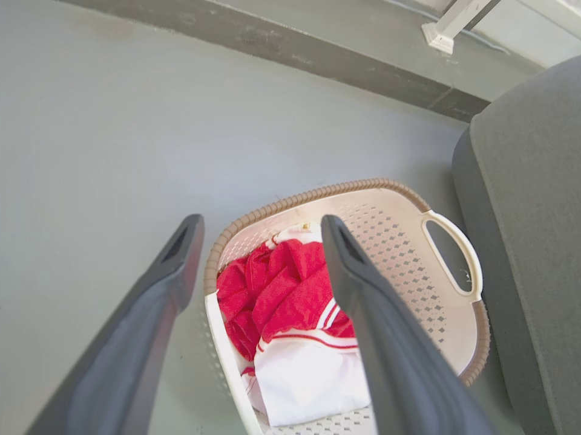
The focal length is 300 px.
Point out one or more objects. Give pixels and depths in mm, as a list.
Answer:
- basket (392, 241): 408 mm

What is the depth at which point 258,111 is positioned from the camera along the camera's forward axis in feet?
1.672

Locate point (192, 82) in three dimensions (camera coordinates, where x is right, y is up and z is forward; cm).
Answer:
(-16.4, 22.8, 47.3)

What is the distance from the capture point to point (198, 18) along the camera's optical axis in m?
0.478

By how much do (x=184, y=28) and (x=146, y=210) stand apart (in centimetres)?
34.7

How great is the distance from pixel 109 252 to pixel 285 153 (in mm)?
309

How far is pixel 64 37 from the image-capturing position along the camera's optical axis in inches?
15.82

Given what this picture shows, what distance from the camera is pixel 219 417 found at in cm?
33.0

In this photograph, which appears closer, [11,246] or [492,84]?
[11,246]

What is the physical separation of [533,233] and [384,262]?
0.677 ft

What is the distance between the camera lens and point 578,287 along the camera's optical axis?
1.247 ft

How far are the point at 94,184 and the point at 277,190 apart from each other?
260mm

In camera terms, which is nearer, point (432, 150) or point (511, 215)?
point (511, 215)

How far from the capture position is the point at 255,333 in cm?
34.2

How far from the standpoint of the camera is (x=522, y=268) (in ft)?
1.450

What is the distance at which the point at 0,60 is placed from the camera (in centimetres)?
34.9

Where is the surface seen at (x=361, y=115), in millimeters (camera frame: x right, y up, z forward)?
(142, 208, 617)

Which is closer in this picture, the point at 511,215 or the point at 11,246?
the point at 11,246
